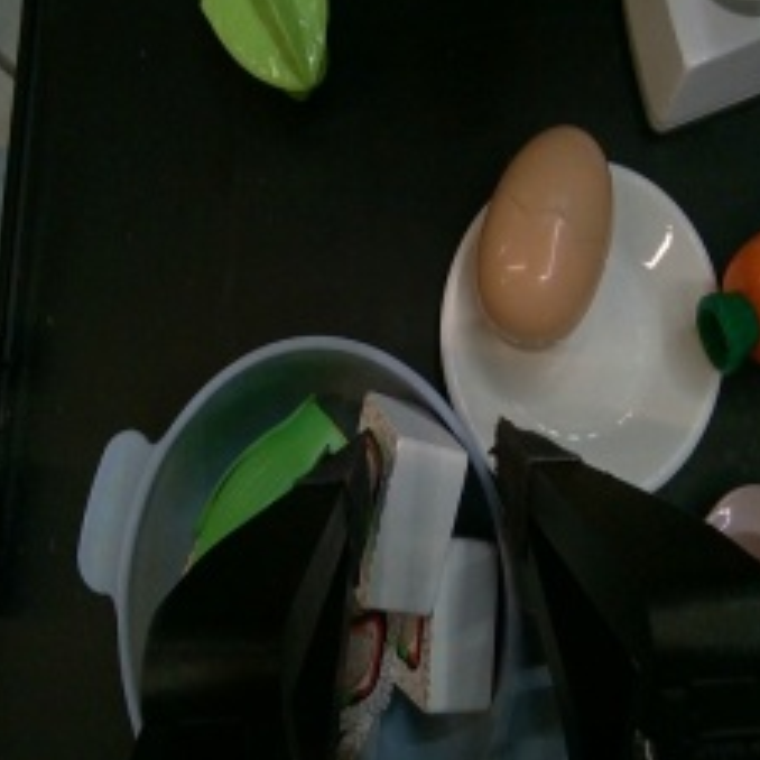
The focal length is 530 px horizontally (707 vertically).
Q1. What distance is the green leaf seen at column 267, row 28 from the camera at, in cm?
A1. Roughly 20.4 cm.

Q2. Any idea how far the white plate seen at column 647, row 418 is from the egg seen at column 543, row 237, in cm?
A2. I get 6.4 cm.

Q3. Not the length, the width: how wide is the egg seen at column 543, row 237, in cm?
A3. 3.9 cm, roughly.

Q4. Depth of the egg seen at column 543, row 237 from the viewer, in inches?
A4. It's roughly 6.5 in from the lens.

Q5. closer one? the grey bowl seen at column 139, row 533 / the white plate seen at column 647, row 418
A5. The grey bowl, it seems.

